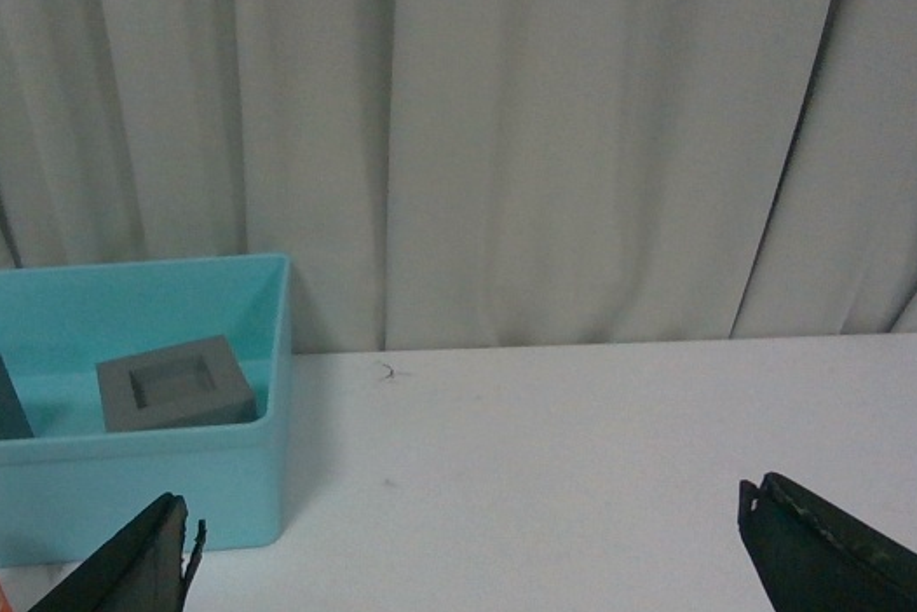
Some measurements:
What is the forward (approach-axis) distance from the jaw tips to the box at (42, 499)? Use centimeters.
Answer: roughly 22.2 centimeters
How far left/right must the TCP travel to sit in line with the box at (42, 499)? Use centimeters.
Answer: left 20.5 centimeters
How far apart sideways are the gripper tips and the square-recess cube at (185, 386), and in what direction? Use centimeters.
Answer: left 14.1 centimeters
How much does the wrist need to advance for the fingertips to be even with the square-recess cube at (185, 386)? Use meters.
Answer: roughly 0.311 meters
